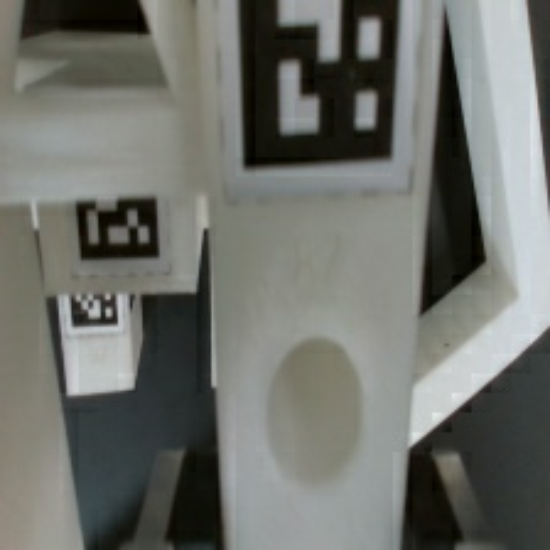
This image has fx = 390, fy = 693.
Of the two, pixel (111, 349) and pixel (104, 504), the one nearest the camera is pixel (111, 349).
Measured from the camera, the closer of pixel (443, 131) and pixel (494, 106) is pixel (494, 106).
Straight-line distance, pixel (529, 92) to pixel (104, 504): 10.1 inches.
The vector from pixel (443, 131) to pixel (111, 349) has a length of 7.0 inches.
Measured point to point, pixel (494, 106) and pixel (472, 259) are 2.4 inches apart.
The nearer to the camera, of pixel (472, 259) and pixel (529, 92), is pixel (529, 92).
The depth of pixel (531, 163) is 7.4 inches.
